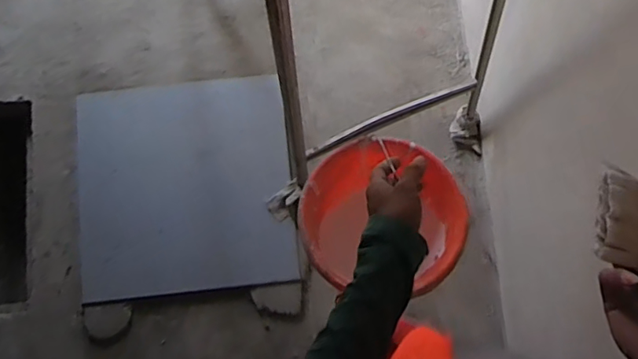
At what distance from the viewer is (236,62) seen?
165.7 centimetres

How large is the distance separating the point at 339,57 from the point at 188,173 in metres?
0.554

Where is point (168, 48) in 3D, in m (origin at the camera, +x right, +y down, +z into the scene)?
(-0.447, -0.388, 1.619)

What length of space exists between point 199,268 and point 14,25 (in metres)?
0.886

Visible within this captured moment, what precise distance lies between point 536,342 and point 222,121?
972 millimetres

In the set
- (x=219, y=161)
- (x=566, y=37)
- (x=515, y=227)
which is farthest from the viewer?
(x=219, y=161)

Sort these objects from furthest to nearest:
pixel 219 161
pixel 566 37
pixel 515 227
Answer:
pixel 219 161 > pixel 515 227 > pixel 566 37

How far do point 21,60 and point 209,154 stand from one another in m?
0.613

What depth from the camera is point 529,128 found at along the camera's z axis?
124.7 cm

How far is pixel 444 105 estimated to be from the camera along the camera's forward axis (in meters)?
1.557

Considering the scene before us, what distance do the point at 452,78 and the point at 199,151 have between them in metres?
0.778

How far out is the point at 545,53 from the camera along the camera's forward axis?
1.150 m

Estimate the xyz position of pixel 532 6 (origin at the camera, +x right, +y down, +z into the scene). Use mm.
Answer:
(464, -375, 1186)

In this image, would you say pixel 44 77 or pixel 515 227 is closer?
pixel 515 227

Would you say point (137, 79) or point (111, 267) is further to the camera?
point (137, 79)

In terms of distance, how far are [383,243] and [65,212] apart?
1.245 meters

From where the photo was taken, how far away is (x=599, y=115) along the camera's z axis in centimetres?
93.7

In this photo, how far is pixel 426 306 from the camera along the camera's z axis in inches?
58.59

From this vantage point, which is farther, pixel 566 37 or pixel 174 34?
pixel 174 34

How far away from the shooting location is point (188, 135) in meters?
1.507

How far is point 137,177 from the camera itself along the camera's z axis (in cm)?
147.4

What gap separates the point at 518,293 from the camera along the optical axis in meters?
1.334

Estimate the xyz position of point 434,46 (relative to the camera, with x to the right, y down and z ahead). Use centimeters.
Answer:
(34.8, -40.2, 164.7)
